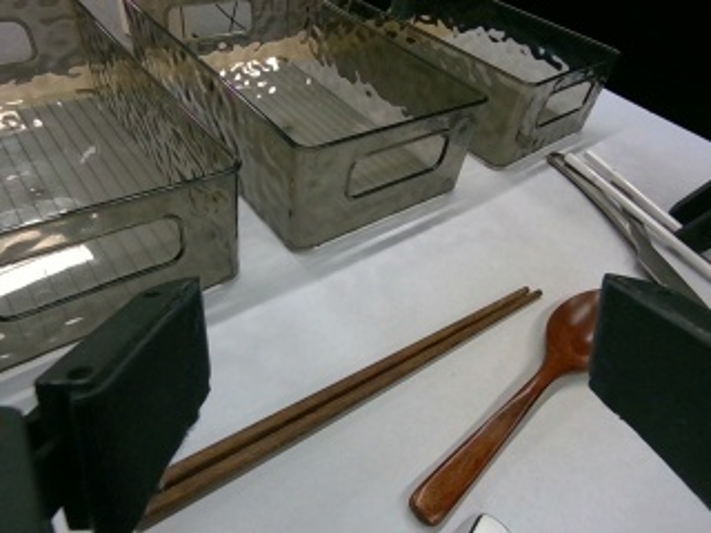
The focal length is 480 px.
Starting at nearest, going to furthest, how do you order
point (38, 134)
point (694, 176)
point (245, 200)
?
point (245, 200)
point (38, 134)
point (694, 176)

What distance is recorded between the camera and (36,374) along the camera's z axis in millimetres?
223

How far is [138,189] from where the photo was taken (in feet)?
1.060

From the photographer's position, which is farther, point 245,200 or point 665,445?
point 245,200

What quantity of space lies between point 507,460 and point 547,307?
11.2 cm

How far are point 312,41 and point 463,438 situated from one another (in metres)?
0.389

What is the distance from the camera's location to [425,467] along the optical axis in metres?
0.218

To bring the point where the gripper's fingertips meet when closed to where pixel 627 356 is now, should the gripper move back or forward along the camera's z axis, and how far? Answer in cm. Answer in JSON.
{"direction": "back", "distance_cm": 2.9}

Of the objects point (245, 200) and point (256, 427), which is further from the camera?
point (245, 200)

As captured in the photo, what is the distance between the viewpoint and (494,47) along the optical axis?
0.520 metres

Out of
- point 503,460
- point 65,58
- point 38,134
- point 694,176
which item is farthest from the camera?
point 694,176

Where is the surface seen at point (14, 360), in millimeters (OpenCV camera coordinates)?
(-154, 43, 219)

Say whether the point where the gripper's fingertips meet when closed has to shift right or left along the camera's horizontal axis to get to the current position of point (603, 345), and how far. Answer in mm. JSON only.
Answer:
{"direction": "right", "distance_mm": 36}

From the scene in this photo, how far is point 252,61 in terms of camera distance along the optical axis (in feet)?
1.565

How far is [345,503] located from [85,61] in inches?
15.20

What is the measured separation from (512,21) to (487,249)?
0.988 ft

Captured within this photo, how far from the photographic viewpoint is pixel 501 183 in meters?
0.392

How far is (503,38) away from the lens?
1.670ft

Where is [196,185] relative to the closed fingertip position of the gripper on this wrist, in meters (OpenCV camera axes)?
(-0.083, -0.044, 0.106)

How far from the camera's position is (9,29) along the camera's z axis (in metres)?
0.355

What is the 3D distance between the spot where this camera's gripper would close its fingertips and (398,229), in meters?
0.223

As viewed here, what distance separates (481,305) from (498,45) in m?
0.351

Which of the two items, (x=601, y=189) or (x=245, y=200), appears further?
(x=601, y=189)

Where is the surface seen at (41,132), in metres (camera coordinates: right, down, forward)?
(-0.230, -0.098, 0.354)

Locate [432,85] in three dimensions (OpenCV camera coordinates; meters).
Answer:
(0.058, -0.135, 0.359)

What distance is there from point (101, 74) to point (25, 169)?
99 millimetres

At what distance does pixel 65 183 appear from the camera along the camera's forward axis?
12.52 inches
